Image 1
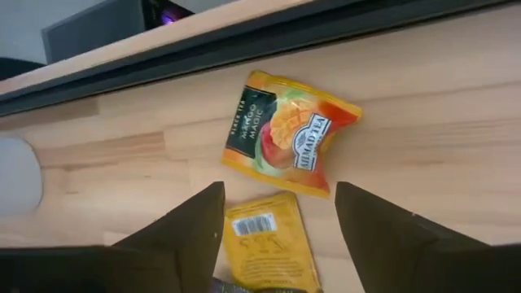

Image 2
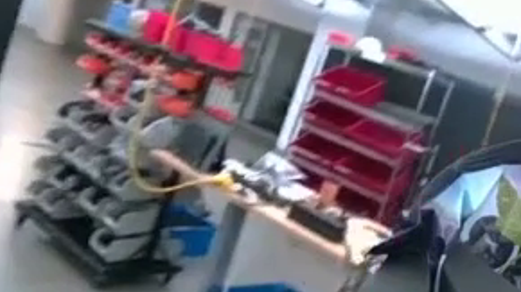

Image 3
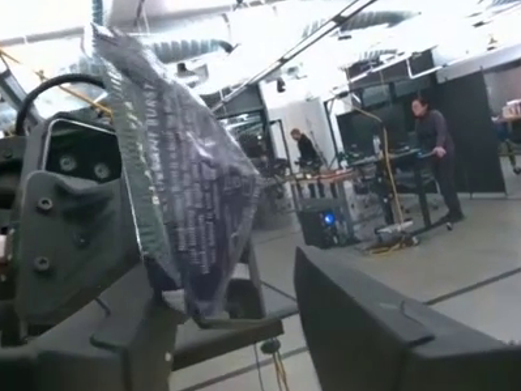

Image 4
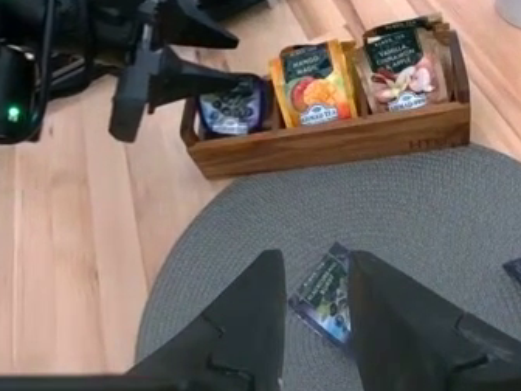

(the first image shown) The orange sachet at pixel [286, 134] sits 0.156 meters from the camera.
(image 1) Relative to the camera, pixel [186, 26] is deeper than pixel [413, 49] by 0.048 meters.
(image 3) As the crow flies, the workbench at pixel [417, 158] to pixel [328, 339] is 5.522 meters.
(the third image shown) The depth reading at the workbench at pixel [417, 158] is 5.285 meters.
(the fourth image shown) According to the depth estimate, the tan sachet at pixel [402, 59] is 0.403 meters from the camera.
